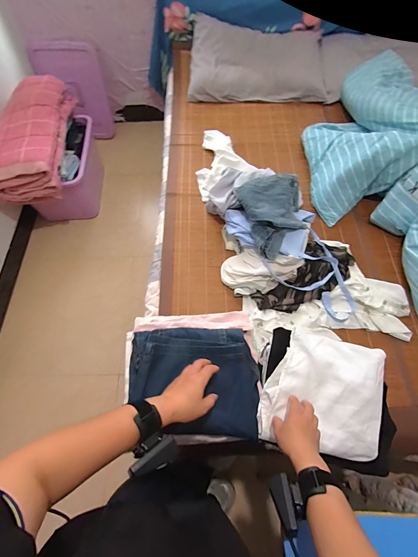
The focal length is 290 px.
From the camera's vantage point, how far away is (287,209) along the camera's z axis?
1.08 meters

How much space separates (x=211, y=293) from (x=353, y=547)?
0.74 meters

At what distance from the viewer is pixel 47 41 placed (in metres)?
1.59

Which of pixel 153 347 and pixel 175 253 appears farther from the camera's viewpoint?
pixel 175 253

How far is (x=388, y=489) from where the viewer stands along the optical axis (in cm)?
85.8

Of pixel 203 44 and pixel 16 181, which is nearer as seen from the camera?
pixel 16 181

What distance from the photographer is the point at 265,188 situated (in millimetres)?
1023

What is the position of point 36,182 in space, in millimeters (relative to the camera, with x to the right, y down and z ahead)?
(-755, -422, 1261)

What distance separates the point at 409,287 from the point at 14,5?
7.352ft

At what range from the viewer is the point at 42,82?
145.9 cm

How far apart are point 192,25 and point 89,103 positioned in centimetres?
79.0

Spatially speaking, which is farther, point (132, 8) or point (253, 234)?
point (132, 8)

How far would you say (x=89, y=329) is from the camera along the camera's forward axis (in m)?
1.41

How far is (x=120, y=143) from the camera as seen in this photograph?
79.43 inches

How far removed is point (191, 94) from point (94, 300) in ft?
3.79

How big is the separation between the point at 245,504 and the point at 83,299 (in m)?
1.11

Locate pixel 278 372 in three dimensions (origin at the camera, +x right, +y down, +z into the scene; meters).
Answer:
(0.151, 0.204, 0.621)

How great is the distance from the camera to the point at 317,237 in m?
1.08

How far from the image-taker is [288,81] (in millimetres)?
1397

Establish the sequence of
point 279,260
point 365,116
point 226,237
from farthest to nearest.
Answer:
1. point 365,116
2. point 226,237
3. point 279,260

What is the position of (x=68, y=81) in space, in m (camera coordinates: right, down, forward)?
(-0.854, -1.197, 1.751)

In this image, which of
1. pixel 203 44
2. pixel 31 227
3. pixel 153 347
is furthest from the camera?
pixel 31 227

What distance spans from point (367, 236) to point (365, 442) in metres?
0.78
